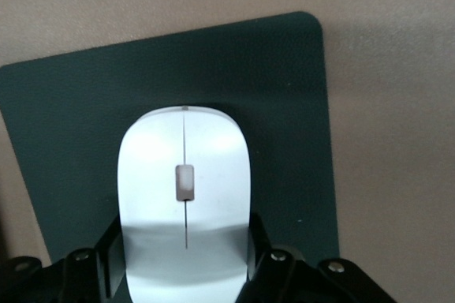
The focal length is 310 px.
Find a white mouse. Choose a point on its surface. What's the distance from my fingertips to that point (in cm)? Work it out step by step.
Where the fingertips would meet: pixel (188, 238), depth ≈ 16.4 cm
White mouse: pixel (184, 155), depth ≈ 13.3 cm
Ahead = object depth - fingertip depth = 13.3 - 16.4 = -3.1 cm
Right of the fingertips ≈ 0.0 cm
Down from the fingertips ≈ -4.8 cm
Distance = √(ahead² + right² + down²) = √((-3.1)² + 0.0² + (-4.8)²) = 5.7 cm
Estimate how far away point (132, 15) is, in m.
0.142
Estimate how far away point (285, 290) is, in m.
0.096
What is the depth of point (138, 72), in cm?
14.7
